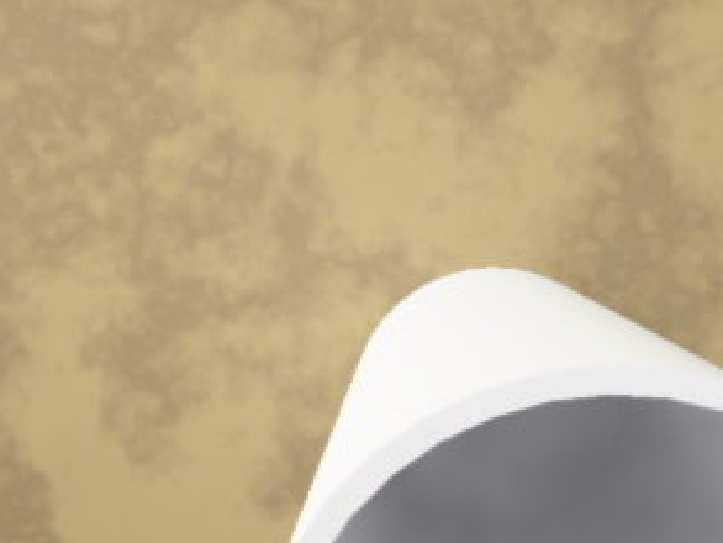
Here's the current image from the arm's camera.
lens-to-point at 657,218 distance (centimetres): 22
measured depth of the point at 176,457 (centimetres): 23
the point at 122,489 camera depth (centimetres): 23
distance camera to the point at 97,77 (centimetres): 22
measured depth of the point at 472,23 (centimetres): 21
